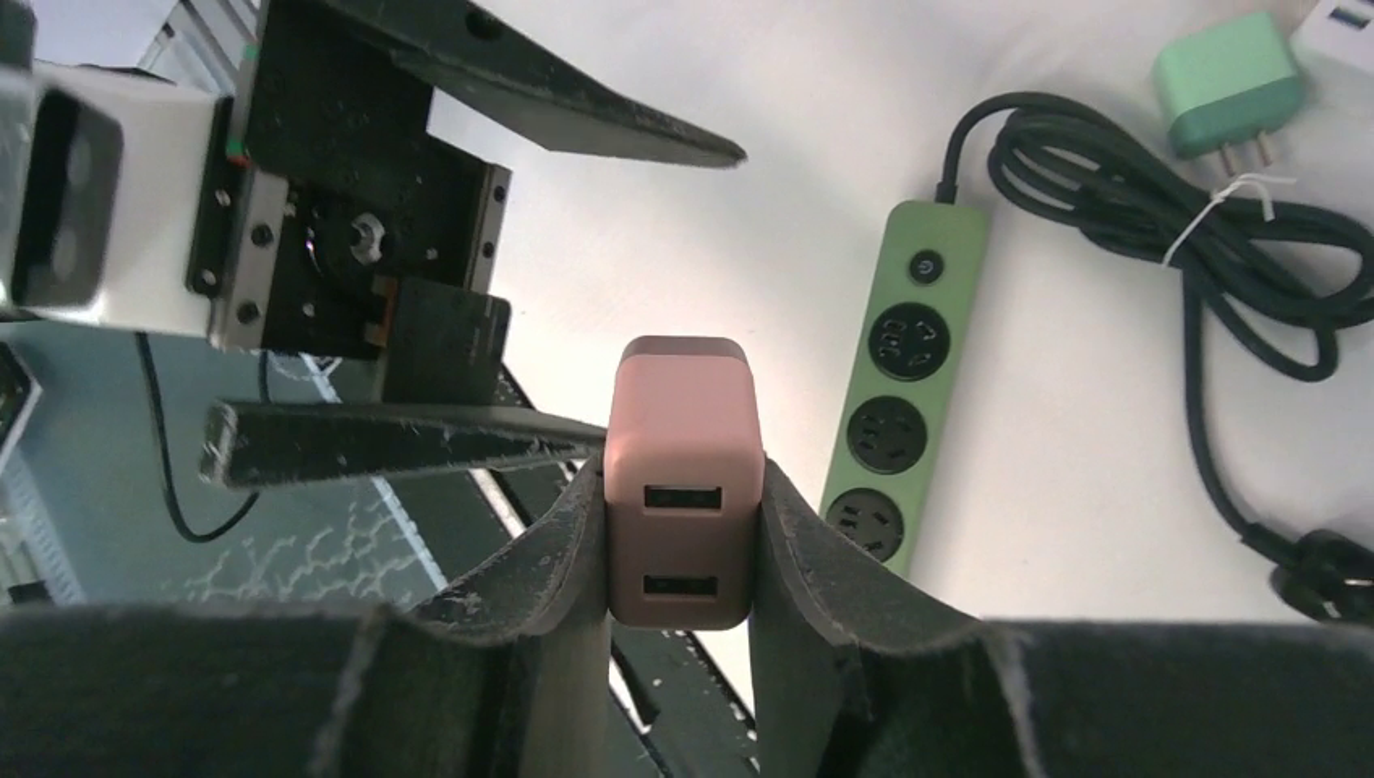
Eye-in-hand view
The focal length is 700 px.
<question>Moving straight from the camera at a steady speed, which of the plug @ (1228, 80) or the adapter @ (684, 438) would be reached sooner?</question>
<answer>the adapter</answer>
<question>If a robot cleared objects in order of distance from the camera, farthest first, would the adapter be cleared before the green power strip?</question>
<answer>no</answer>
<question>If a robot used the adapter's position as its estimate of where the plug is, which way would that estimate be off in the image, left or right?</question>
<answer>left</answer>
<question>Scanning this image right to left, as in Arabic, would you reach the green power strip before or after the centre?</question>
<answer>before</answer>
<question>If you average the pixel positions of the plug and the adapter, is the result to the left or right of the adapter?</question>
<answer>right</answer>
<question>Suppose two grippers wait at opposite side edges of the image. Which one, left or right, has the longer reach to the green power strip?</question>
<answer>left</answer>
